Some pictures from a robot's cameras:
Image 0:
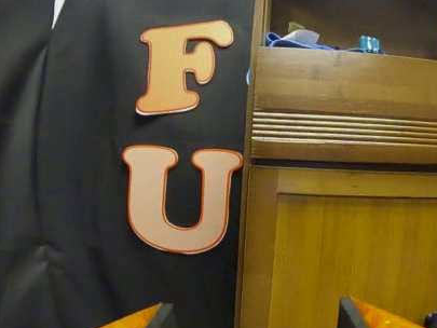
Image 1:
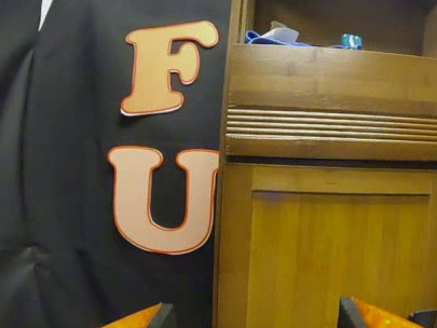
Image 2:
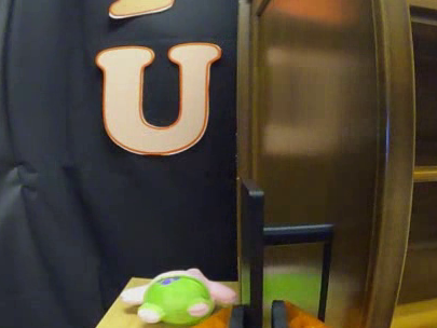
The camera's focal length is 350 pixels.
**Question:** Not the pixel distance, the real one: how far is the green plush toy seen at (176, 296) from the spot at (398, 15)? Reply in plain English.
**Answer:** Around 61.6 centimetres.

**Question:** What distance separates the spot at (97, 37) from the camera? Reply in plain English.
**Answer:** It's roughly 81.4 centimetres from the lens.

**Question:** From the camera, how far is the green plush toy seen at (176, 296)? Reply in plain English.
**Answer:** 59.8 centimetres or so.

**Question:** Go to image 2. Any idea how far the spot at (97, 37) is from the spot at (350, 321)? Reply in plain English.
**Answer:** 90.4 centimetres

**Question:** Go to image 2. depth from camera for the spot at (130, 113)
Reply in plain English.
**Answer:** 82.7 centimetres from the camera.

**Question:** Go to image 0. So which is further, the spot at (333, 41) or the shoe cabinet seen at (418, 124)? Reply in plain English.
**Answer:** The spot at (333, 41), by depth.

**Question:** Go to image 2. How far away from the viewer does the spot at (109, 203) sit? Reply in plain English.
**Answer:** 88.5 centimetres.

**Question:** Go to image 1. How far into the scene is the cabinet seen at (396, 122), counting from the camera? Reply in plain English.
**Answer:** It's about 34.6 centimetres away.

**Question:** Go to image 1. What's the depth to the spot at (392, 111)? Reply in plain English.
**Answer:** It's 34.8 centimetres away.

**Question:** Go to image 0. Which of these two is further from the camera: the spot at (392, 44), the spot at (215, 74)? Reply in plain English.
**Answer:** The spot at (215, 74) sits farther back.

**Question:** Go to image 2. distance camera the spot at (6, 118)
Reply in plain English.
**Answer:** 74.6 centimetres, roughly.

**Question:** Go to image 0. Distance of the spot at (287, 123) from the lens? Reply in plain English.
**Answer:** It's roughly 36.5 centimetres from the lens.

